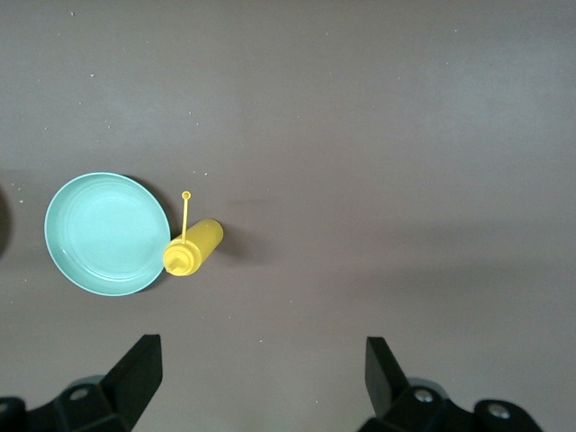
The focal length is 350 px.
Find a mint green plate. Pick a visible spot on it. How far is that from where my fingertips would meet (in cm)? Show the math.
Where the fingertips would meet: at (267, 344), depth ≈ 16.4 cm
Mint green plate: at (106, 229), depth ≈ 55.9 cm
Forward = object depth - fingertip depth = 55.9 - 16.4 = 39.5 cm
Right of the fingertips ≈ -28.5 cm
Down from the fingertips ≈ -4.0 cm
Straight-line distance = √(forward² + right² + down²) = √(39.5² + (-28.5)² + (-4.0)²) = 48.9 cm
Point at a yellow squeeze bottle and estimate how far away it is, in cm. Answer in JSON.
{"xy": [191, 247], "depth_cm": 41.6}
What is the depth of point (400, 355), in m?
0.593
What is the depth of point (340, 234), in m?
0.557
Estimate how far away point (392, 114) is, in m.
0.524
